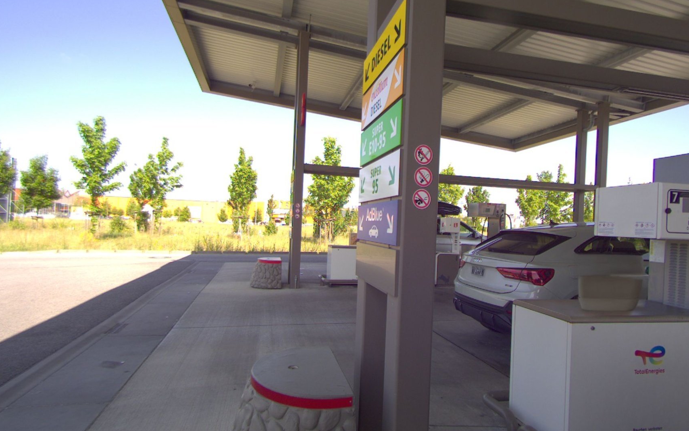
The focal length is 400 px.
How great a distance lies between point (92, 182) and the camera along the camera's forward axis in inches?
812

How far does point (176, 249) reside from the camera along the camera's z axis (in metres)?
17.5

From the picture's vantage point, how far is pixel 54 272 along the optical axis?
9.66 meters

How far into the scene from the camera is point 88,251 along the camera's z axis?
15.7 m

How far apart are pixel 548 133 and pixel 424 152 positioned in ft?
46.7

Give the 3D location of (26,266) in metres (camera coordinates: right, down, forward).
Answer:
(-8.48, 1.31, 10.51)

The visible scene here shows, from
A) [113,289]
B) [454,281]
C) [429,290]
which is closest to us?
[454,281]

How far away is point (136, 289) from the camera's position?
742 centimetres

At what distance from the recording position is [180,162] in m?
25.4

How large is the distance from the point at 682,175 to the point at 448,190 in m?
23.1

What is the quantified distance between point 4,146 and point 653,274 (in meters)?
30.2

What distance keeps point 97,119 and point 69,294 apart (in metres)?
17.7

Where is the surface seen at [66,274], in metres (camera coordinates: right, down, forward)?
(-6.48, 1.32, 9.20)

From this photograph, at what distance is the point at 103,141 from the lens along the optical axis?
21.7 m

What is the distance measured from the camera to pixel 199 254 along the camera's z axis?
15.4 metres

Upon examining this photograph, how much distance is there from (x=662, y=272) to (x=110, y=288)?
832 centimetres

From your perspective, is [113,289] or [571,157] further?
[571,157]

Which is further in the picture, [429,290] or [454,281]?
[429,290]

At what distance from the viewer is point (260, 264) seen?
8.80 meters

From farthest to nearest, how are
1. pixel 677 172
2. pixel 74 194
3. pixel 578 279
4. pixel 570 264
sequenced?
pixel 74 194
pixel 570 264
pixel 677 172
pixel 578 279

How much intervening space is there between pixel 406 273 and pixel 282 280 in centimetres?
316

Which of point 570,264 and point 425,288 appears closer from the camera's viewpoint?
point 570,264

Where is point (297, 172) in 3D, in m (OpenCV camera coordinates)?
(-1.06, -0.93, 8.89)
